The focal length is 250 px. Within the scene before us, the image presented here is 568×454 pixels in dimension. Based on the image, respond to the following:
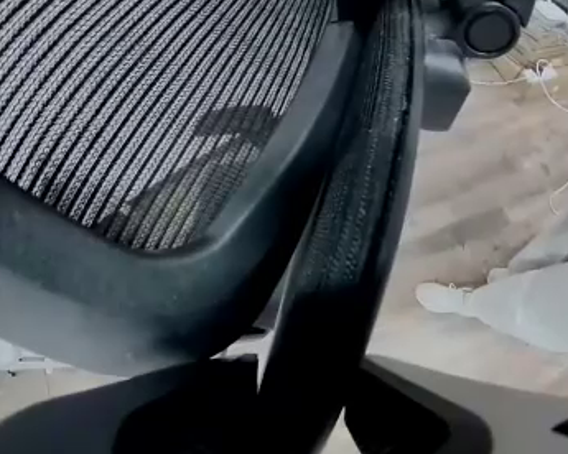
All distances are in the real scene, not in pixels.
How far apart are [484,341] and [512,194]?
2.048ft

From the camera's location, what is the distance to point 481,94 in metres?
1.00

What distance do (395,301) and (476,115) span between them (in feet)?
3.29

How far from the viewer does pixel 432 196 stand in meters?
0.93

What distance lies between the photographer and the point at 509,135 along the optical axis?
2.918 feet

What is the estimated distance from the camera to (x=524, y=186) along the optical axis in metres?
0.80

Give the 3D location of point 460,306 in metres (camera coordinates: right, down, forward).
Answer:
(0.615, 0.277, 0.723)

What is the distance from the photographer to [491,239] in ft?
2.61

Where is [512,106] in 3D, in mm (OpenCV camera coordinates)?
(1169, -653, 925)

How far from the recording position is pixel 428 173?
96.7 centimetres

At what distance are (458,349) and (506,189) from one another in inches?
27.53

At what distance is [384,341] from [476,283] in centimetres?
41.7

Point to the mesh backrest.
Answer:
[104, 68]

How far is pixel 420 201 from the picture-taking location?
0.94 metres

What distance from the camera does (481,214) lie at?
2.749 ft
